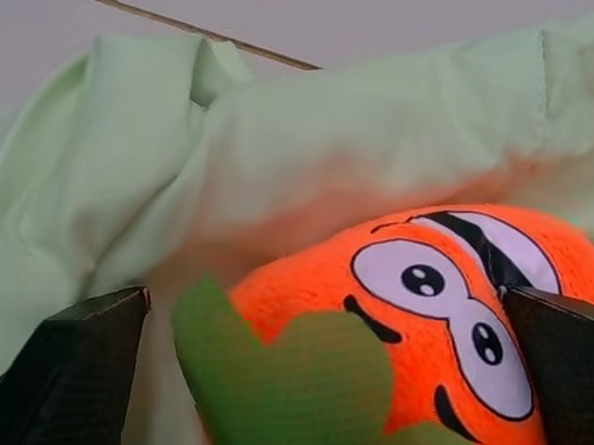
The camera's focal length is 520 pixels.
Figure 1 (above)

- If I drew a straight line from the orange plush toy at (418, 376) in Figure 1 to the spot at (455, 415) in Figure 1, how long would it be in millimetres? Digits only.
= 8
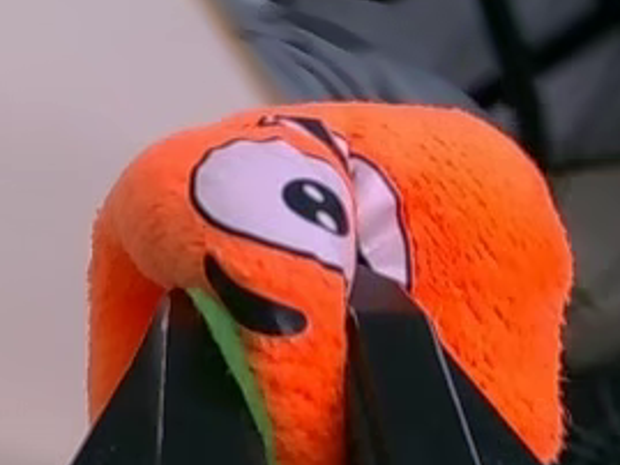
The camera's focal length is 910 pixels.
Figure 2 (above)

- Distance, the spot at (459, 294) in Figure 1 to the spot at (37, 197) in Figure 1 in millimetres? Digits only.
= 83
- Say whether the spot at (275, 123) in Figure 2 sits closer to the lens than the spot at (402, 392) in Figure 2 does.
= no
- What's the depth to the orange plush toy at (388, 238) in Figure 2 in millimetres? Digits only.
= 103
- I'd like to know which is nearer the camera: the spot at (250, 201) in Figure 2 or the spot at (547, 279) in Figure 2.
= spot at (250, 201) in Figure 2
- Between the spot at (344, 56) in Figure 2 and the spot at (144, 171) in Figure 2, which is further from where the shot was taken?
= spot at (344, 56) in Figure 2
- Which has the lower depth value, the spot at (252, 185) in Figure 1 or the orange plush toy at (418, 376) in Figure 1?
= orange plush toy at (418, 376) in Figure 1
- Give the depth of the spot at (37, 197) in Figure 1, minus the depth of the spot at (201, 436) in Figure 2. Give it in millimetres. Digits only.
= 36
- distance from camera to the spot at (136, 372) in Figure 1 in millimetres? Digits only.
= 93
